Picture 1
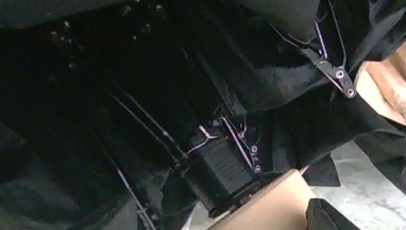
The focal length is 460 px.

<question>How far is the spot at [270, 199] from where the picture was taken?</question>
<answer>5.4 in</answer>
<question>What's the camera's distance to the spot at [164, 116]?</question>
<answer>6.3 in</answer>
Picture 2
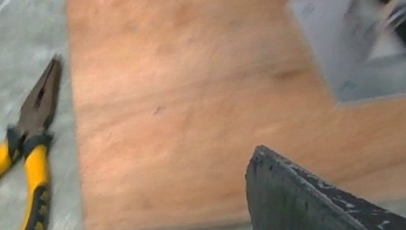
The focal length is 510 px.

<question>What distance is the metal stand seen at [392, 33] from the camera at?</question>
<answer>13.4 in</answer>
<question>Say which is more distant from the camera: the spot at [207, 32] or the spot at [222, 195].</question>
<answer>the spot at [207, 32]</answer>
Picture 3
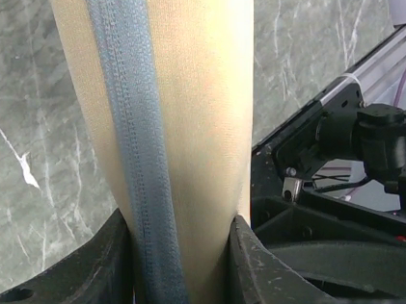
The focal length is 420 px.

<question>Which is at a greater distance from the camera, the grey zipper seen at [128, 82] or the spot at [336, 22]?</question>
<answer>the spot at [336, 22]</answer>
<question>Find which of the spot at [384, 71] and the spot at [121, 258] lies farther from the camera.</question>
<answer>the spot at [384, 71]</answer>
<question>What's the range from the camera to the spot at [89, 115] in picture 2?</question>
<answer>13.2 in</answer>
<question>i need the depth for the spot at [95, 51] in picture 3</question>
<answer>3.8 in</answer>
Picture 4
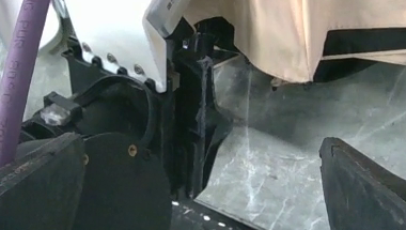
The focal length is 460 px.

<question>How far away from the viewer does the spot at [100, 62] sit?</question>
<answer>10.0 in</answer>
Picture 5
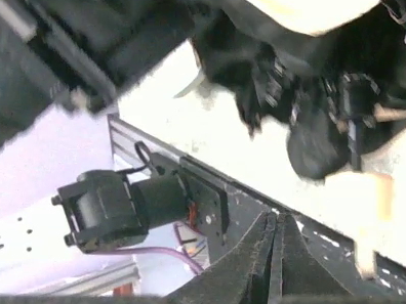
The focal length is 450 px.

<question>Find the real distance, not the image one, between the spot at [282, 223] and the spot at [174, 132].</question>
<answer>19.2 in</answer>
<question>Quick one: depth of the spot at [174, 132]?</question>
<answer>24.0 in</answer>
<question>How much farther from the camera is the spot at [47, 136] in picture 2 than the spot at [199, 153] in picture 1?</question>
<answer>6.8 in</answer>
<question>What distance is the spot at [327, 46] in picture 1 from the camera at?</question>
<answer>6.0 in</answer>
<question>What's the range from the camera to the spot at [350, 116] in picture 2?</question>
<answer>13.6 in</answer>
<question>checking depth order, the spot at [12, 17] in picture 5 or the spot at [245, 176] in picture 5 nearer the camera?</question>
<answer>the spot at [12, 17] in picture 5</answer>
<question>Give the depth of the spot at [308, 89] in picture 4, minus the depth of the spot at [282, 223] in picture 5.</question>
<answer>8.4 in</answer>
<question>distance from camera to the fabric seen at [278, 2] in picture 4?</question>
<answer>9.1 in</answer>
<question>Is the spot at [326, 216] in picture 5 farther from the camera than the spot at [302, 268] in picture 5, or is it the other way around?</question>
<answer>the spot at [326, 216] in picture 5</answer>
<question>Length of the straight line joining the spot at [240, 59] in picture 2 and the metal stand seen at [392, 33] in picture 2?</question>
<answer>3.8 in</answer>
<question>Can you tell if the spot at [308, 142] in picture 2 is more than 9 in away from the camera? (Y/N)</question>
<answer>Y</answer>
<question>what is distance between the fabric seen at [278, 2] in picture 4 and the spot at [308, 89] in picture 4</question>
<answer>4.8 in</answer>
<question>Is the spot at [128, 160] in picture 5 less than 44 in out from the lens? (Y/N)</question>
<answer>Y</answer>
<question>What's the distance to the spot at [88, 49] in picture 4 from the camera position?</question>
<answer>9.8 in</answer>
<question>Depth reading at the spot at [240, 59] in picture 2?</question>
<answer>14.5 in</answer>
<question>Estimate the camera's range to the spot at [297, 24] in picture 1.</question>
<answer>5.7 in</answer>
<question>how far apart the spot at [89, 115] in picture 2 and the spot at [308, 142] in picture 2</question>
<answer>5.6 in</answer>
